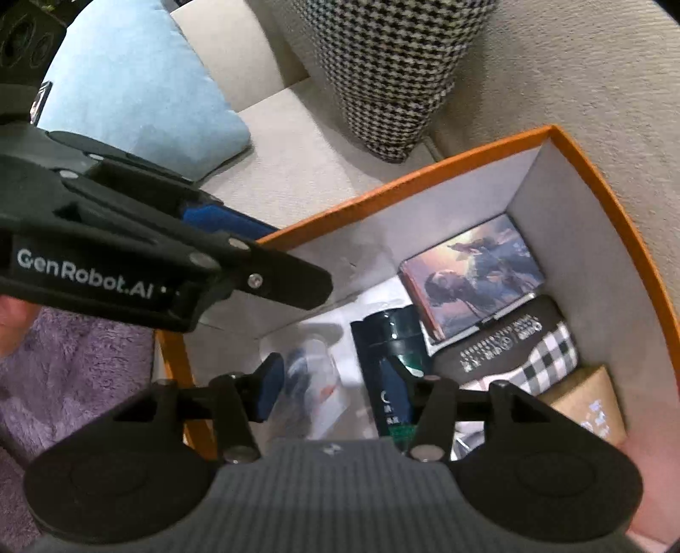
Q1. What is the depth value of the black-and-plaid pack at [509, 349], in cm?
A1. 18.3 cm

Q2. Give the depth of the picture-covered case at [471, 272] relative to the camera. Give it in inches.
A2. 7.8 in

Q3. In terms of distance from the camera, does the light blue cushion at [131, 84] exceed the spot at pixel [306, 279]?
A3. yep

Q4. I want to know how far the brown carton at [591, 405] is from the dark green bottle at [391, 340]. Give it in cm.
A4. 13.8 cm

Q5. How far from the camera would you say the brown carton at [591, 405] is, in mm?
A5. 141 mm

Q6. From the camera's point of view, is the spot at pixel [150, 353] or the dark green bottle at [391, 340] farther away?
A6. the spot at pixel [150, 353]

